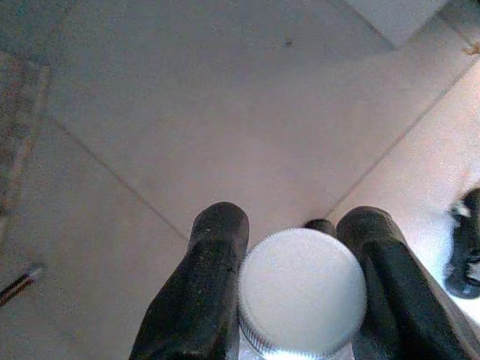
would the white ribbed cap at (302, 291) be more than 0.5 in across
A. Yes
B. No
A.
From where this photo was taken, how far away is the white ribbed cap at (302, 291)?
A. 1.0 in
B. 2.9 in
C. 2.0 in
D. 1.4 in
B.
